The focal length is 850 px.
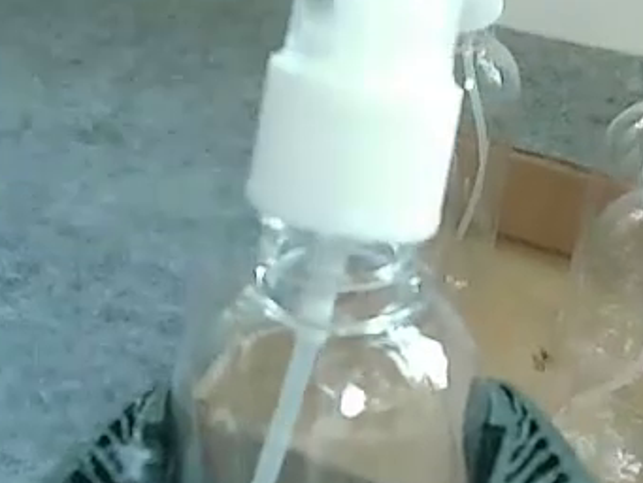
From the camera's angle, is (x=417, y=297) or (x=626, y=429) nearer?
(x=417, y=297)

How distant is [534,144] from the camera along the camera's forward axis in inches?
15.65

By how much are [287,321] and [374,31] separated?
0.116 ft

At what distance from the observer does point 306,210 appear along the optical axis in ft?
0.300

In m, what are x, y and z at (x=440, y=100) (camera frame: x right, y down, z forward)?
(0.012, -0.015, 0.087)

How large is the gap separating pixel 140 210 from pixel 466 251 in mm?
137

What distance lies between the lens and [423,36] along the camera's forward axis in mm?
85

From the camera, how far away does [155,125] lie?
40.5 centimetres

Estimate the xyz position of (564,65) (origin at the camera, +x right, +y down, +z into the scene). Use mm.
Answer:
(131, -95, 454)

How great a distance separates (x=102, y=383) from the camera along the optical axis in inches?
11.32

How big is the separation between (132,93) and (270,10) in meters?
0.113

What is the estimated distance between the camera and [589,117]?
41.5 cm

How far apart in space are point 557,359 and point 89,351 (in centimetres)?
16.3

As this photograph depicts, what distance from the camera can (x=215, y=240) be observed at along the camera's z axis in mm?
343

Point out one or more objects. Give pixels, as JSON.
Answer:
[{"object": "clear bottle", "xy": [298, 334]}]

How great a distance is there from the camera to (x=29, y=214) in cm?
35.4

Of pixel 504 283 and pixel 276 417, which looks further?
pixel 504 283

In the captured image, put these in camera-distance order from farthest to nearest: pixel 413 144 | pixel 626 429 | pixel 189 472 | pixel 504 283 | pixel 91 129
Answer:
pixel 91 129, pixel 504 283, pixel 626 429, pixel 189 472, pixel 413 144
